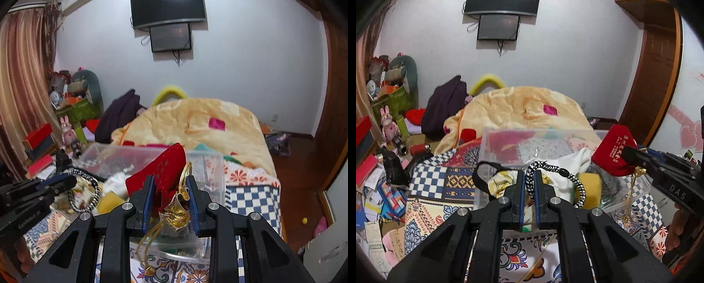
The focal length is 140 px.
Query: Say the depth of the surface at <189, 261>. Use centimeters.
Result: Approximately 9.3 centimetres.
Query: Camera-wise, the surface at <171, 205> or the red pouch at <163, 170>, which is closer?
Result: The surface at <171, 205>.
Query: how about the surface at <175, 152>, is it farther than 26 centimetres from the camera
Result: No.
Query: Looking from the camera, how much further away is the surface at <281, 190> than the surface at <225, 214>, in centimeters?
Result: Approximately 79.2 centimetres.
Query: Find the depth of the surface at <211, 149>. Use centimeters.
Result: Approximately 47.4 centimetres.
